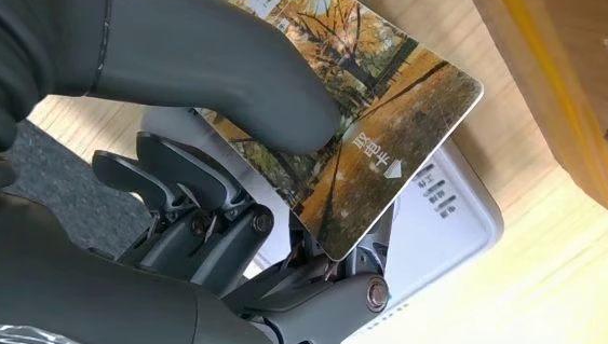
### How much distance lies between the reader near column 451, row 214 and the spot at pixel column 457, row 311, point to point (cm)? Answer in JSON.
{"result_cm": 8.0}

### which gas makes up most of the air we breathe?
nitrogen

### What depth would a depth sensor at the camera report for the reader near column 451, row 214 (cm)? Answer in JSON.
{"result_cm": 17.6}

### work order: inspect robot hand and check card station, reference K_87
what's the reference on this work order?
the reference is K_87.

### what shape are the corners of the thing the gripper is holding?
rounded

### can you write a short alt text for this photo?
a dark robotic hand holds a card with an autumn tree scene above a white device on a wooden surface.

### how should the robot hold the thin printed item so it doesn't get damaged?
grip it gently without bending it

